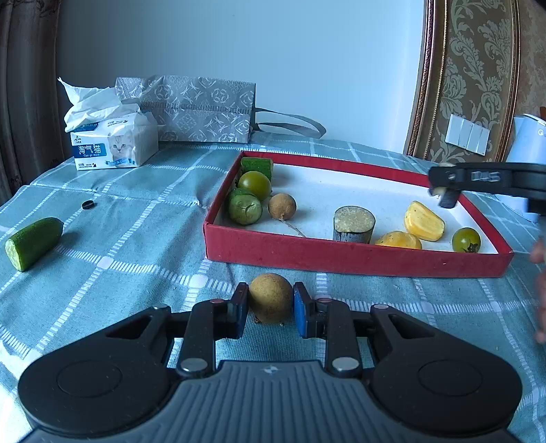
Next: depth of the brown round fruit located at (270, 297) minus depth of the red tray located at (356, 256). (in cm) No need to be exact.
approximately -5 centimetres
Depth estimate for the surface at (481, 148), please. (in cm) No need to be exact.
approximately 60 centimetres
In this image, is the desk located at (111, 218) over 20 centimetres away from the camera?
yes
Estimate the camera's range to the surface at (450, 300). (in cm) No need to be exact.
approximately 18 centimetres
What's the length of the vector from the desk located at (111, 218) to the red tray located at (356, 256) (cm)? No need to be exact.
approximately 24 centimetres
